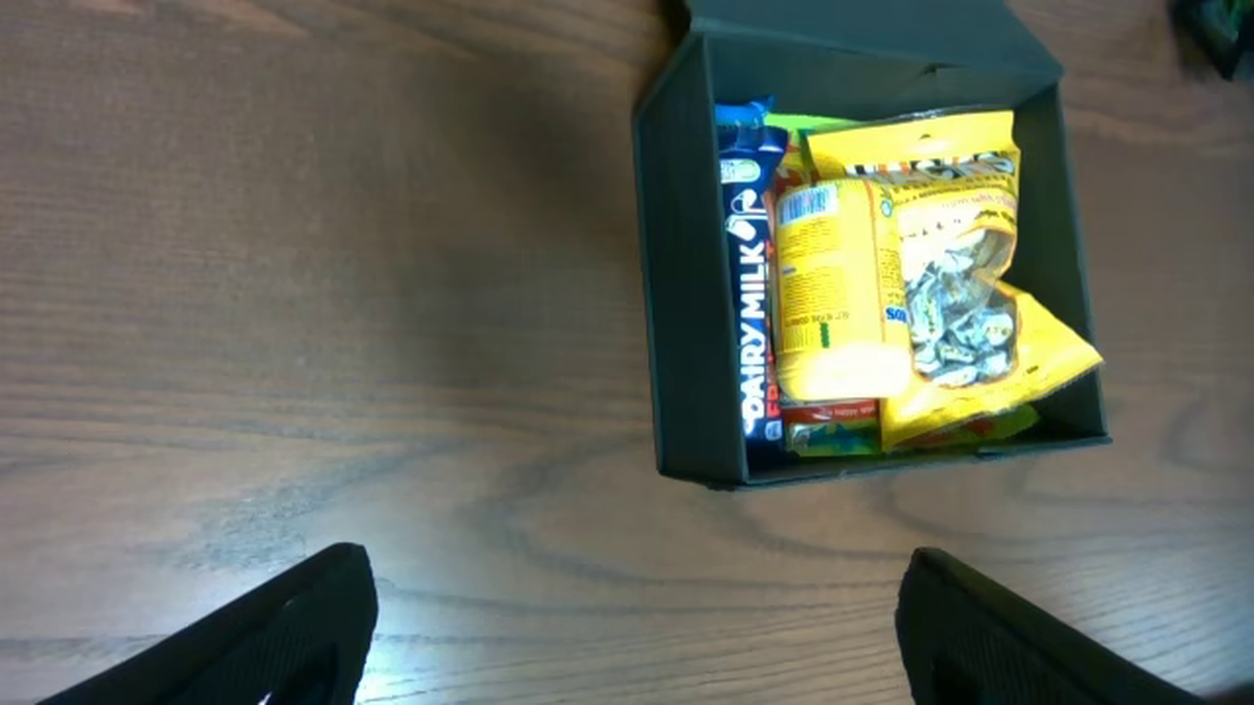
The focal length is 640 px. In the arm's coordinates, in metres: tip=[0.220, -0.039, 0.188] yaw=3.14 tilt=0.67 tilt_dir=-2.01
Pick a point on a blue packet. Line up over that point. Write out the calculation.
Blue packet: at (751, 143)
Where the gripper would land: (486, 489)
Offset right in the image ~ 0.098 m
Offset up in the image ~ 0.148 m
Image right, in the arm's axes = (cos(yaw), sin(yaw)) = (cos(3.14), sin(3.14)) = (-1.000, 0.002)
Image up, in the arm's axes = (-sin(yaw), cos(yaw)) = (-0.002, -1.000)
Move = offset right * image right + offset up * image up = 0.098 * (-1.000, 0.002) + 0.148 * (-0.002, -1.000) = (-0.098, -0.148) m
New position = tip + move = (0.220, -0.039) + (-0.098, -0.148) = (0.122, -0.187) m
Distance to move = sqrt((-0.098)**2 + (-0.148)**2) = 0.178 m
Lined up already (within 0.02 m)? 0.178 >= 0.02, so no
